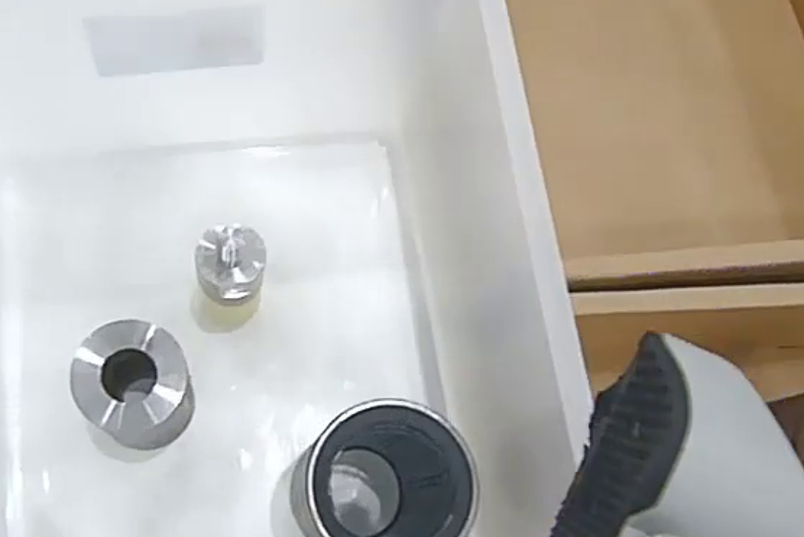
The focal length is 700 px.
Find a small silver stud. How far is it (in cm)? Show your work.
Position in the image: (226, 261)
Endpoints: (230, 225), (230, 306)
Apparent size = 306 - 225 = 81 px
True size ≈ 3.0 cm
Depth = focal length * true size / apparent size = 700 * 3.0 / 81 = 25.9 cm
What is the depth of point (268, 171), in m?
0.301
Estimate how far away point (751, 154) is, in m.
0.316
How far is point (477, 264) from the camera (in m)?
0.237
